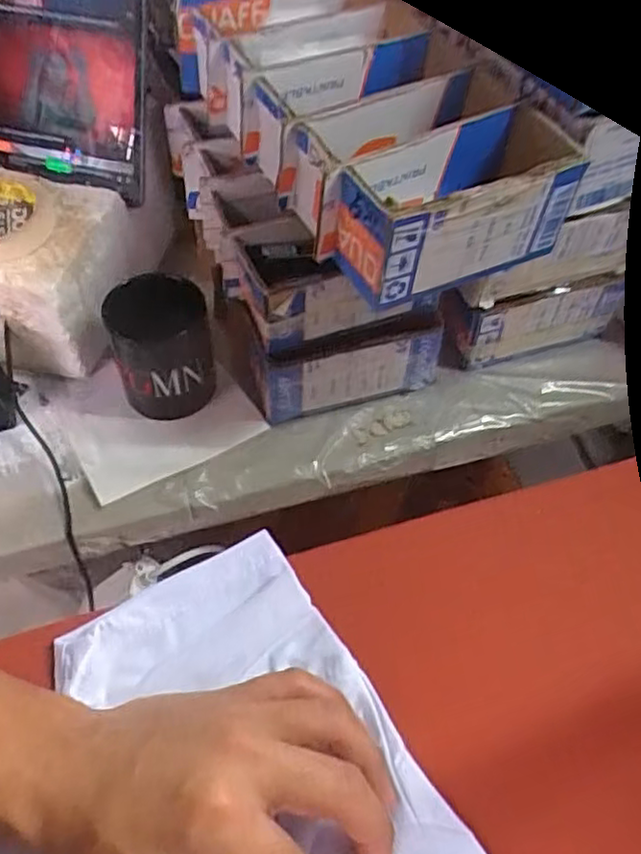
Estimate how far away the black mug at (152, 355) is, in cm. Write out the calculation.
Opposite edges: (158, 272), (158, 420)
Physical size ≈ 12.5 cm
Size in the image = 420 − 272 = 148 px
Focal length ≈ 690 px
Distance from the camera = focal length × physical size / size in the image = 690 × 12.5 / 148 = 58.3 cm
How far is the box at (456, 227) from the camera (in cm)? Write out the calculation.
Opposite edges: (335, 249), (588, 161)
Physical size ≈ 18.0 cm
Size in the image = √((588 − 335)² + (249 − 161)²) = 268 px
Distance from the camera = focal length × physical size / size in the image = 690 × 18.0 / 268 = 46.3 cm
